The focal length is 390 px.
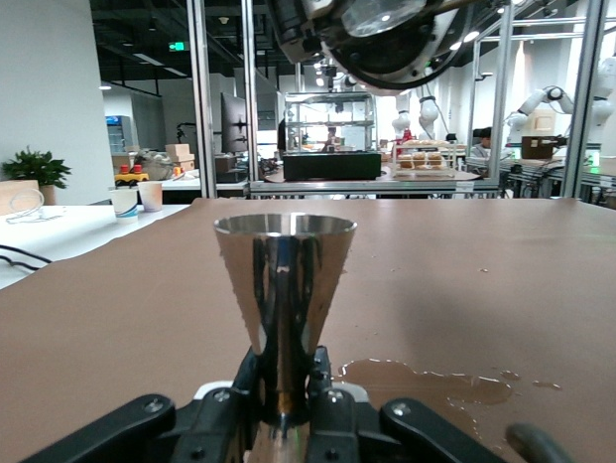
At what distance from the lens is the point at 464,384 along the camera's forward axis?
300 mm

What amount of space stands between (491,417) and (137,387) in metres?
0.267

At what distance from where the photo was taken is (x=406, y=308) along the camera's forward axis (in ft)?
1.439

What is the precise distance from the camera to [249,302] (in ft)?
0.369

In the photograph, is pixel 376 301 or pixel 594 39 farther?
pixel 594 39

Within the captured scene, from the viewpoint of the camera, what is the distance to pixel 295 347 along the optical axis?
0.118m

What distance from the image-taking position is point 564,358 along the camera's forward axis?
33.1cm

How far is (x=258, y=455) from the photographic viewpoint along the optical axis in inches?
5.36

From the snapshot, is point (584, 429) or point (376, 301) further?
point (376, 301)

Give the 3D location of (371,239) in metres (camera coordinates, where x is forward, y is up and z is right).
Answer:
(0.749, -0.017, 0.124)

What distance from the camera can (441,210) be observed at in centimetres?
104.7

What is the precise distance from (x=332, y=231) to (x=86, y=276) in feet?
1.832

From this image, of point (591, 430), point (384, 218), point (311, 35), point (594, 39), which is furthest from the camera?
point (594, 39)

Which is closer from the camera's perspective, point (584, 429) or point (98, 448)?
point (98, 448)

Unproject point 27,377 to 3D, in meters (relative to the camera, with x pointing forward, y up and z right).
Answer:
(0.322, -0.122, -0.236)

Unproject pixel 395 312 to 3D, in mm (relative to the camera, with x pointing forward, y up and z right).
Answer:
(430, -91, 98)

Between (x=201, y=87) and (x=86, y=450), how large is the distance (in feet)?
4.068

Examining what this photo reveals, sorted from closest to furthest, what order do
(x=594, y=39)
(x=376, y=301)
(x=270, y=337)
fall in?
(x=270, y=337)
(x=376, y=301)
(x=594, y=39)

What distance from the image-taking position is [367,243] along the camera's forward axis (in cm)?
71.6

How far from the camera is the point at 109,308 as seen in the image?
45.6cm

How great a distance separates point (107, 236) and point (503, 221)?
2.935 ft

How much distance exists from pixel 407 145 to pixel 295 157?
0.657 meters

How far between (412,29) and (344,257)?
0.999 feet
